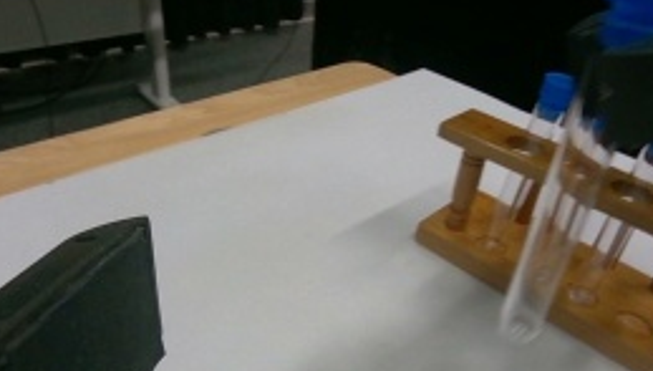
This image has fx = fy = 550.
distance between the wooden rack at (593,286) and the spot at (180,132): 0.36 metres.
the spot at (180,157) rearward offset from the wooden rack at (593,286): 0.12 metres.
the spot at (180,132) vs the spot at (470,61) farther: The spot at (470,61).
